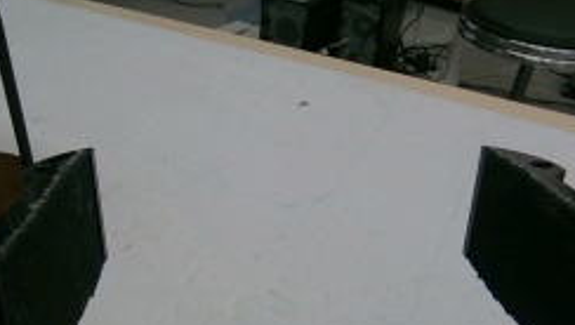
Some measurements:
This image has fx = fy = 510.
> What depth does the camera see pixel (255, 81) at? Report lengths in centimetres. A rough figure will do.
Around 45 cm.
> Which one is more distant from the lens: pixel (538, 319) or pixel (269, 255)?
Pixel (269, 255).
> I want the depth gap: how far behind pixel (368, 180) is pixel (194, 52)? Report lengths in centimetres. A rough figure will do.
Around 16 cm.
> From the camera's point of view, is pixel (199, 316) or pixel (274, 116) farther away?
Pixel (274, 116).
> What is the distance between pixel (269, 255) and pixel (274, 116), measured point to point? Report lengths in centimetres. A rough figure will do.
Around 16 cm.
